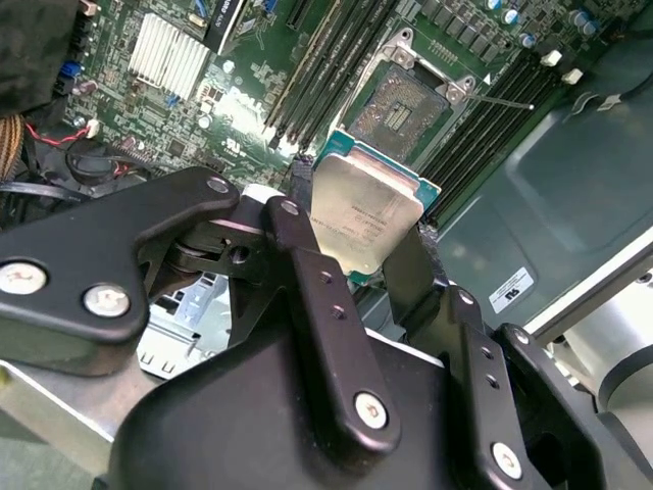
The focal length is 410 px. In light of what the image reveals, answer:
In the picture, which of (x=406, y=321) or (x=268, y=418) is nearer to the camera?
(x=268, y=418)

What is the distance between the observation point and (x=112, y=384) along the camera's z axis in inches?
2.44

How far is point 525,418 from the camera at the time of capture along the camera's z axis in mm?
99

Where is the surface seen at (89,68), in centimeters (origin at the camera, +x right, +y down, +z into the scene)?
(-17.0, -12.5, 28.9)

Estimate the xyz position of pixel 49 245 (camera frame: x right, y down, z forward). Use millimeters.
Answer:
(-44, 0, 64)

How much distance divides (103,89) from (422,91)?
0.766ft

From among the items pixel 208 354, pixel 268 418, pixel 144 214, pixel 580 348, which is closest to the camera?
pixel 268 418

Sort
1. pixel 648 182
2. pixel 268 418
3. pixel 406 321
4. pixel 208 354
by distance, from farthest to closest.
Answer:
1. pixel 208 354
2. pixel 648 182
3. pixel 406 321
4. pixel 268 418

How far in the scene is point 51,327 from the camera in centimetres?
5.4

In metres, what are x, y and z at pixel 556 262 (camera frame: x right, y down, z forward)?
(0.130, 0.011, 0.225)

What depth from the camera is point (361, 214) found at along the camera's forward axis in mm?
148

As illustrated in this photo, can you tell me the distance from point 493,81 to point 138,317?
0.293 meters

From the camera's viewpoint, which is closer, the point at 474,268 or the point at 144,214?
the point at 144,214

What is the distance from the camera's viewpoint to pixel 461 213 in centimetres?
33.3

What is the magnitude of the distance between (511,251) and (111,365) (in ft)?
0.829

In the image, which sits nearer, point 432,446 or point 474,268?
point 432,446

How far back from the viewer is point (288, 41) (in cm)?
27.4

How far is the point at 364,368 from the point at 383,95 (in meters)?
0.257

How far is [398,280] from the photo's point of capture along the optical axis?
147mm

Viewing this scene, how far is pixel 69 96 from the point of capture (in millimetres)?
300

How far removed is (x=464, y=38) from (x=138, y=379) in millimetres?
283

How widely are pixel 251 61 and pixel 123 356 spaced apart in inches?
10.40

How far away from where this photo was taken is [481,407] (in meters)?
0.075
